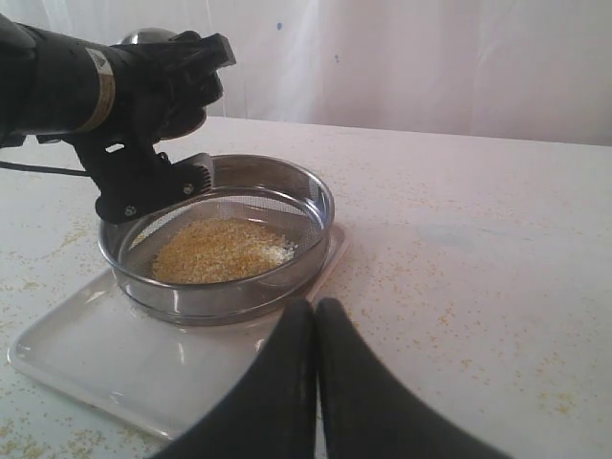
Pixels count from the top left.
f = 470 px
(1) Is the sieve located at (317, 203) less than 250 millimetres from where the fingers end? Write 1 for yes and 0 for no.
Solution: 0
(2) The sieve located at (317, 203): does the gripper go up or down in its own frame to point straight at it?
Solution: down
